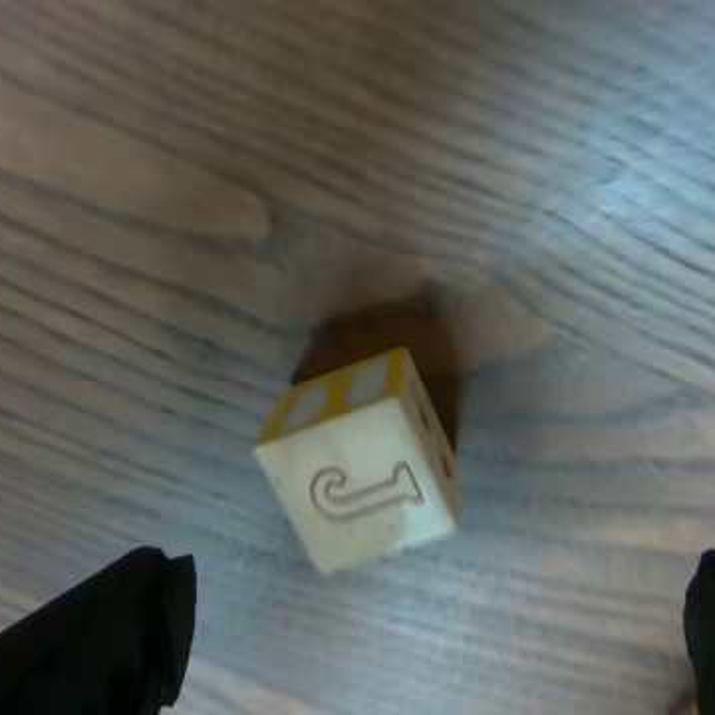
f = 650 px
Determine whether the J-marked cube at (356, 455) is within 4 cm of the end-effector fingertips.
Yes.

